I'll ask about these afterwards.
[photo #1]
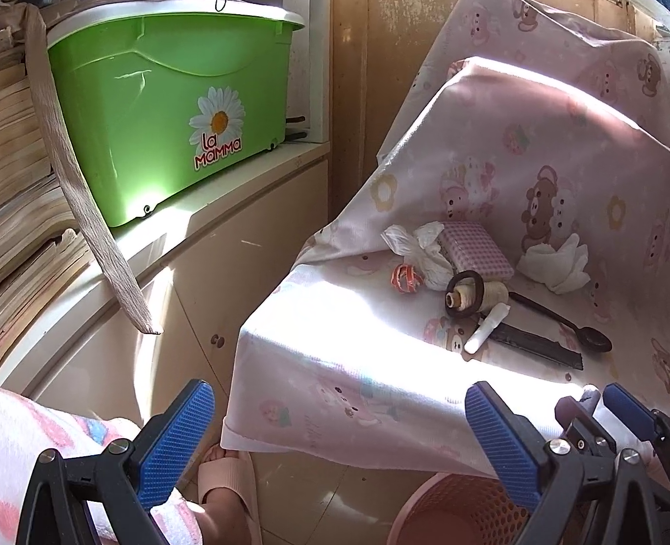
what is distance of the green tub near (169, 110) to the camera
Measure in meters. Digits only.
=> 0.289
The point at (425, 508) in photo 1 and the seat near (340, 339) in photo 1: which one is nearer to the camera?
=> seat near (340, 339) in photo 1
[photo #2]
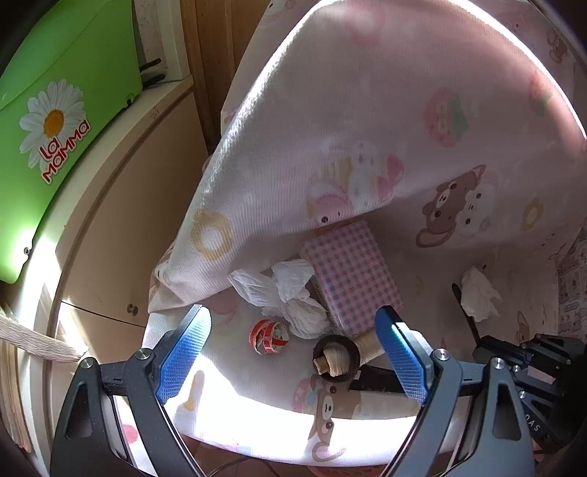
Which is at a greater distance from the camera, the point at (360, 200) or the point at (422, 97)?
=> point at (360, 200)
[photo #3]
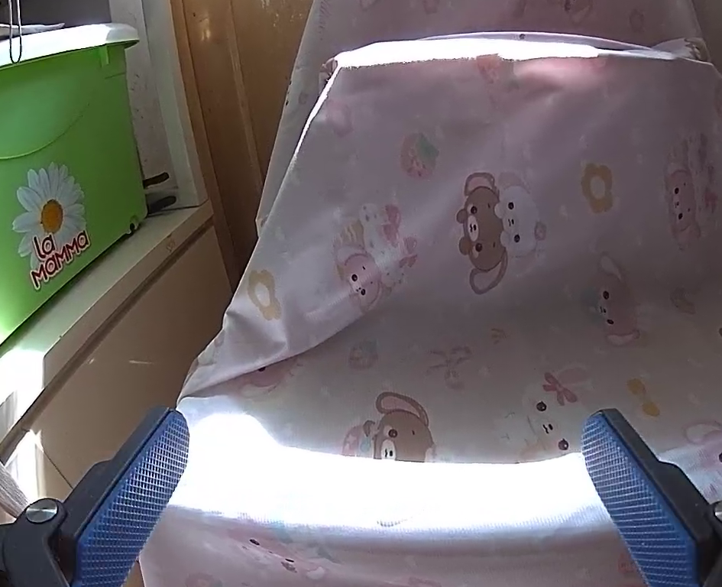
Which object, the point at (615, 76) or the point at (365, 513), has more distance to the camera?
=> point at (615, 76)
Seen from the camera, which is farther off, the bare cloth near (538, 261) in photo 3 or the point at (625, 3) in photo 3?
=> point at (625, 3) in photo 3
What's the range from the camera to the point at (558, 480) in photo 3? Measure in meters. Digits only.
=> 0.217
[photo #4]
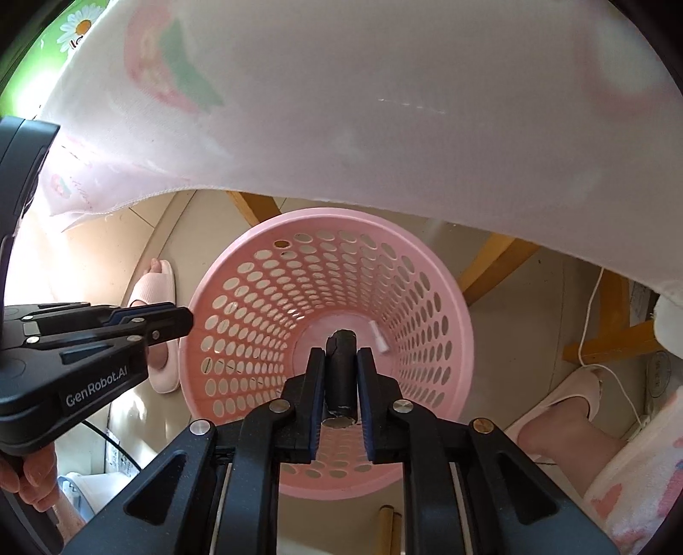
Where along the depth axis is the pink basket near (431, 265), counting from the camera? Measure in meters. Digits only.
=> 0.201
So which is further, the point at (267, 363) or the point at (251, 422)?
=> point at (267, 363)
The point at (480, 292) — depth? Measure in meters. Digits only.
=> 0.322
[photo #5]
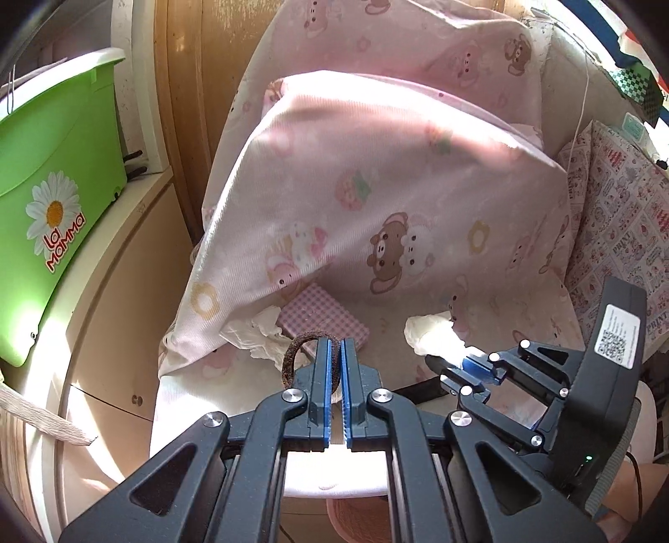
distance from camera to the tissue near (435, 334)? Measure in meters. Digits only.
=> 0.178
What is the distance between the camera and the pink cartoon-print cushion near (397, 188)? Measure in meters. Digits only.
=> 0.189
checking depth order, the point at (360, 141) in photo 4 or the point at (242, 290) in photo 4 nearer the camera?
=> point at (360, 141) in photo 4
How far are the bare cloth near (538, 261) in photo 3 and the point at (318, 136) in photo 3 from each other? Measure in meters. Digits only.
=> 0.186
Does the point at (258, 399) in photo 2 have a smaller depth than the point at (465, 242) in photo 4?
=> yes
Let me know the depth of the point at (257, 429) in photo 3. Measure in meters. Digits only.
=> 0.284
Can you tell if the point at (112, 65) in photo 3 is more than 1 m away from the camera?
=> no
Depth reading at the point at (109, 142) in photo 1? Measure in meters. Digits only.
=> 0.238
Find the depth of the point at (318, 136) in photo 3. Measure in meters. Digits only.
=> 0.321
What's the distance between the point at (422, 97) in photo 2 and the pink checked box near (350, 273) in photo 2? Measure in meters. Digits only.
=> 0.117
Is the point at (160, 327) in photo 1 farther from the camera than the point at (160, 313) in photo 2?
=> yes
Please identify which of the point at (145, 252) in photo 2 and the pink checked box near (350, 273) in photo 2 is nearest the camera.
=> pink checked box near (350, 273) in photo 2
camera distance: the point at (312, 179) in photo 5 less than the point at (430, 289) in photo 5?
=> yes
